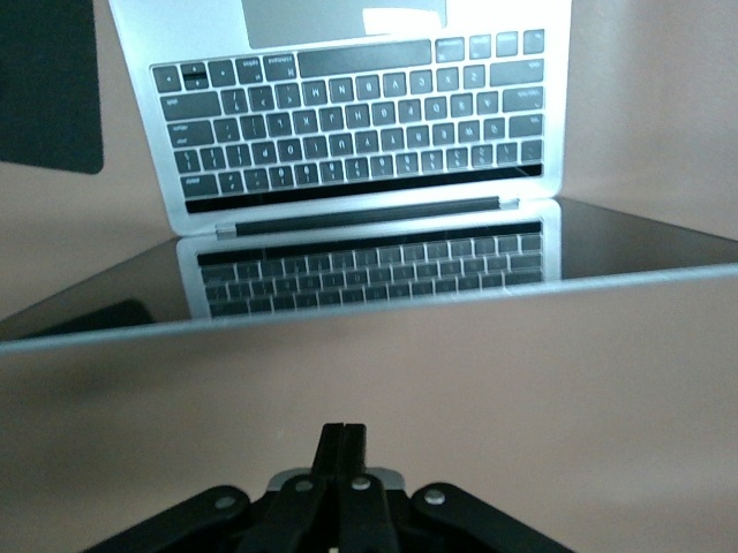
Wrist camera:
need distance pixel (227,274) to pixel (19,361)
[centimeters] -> Roughly 23 cm in a straight line.
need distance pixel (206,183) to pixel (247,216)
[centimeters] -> Roughly 4 cm in a straight line.
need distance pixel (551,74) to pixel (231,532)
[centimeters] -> Roughly 34 cm in a straight line.
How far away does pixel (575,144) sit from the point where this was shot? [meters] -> I'd estimate 0.34 m.
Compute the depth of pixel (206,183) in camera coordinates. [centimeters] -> The depth is 33 cm.
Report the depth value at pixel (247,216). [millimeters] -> Somewhere near 343 mm.
